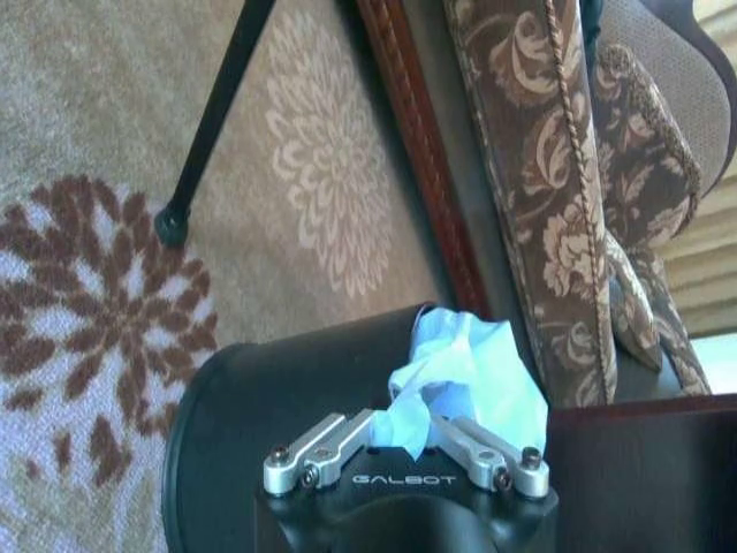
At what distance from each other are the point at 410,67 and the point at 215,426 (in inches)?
26.46

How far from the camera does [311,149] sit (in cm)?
67.2

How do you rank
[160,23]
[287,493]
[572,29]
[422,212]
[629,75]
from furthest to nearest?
[629,75] → [422,212] → [572,29] → [160,23] → [287,493]

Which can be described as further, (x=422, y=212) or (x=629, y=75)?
(x=629, y=75)

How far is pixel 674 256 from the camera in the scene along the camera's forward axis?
98.88 inches

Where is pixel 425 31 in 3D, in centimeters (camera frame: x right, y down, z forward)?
(10.6, -38.2, 76.2)

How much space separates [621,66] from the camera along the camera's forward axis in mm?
1231

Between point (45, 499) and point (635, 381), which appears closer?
point (45, 499)

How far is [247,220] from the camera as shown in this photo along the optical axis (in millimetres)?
514

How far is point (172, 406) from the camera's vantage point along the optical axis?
0.39 metres

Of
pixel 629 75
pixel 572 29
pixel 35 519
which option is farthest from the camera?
pixel 629 75

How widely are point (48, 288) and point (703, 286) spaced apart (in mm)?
3421

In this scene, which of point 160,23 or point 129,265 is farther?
point 160,23

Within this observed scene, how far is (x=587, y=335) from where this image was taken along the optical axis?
98.5 cm

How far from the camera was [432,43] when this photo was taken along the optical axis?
0.77 meters

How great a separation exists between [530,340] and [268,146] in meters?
0.81

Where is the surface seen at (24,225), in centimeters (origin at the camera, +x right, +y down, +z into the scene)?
(-28.3, -3.4, 30.0)

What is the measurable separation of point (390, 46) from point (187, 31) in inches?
16.99

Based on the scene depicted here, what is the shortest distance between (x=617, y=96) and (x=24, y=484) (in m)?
1.58

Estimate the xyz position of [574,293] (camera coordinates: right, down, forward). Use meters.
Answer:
(0.497, 0.023, 0.922)

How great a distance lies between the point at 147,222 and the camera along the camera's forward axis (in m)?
0.39

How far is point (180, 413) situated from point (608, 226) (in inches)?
62.72

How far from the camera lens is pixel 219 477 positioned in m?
0.33
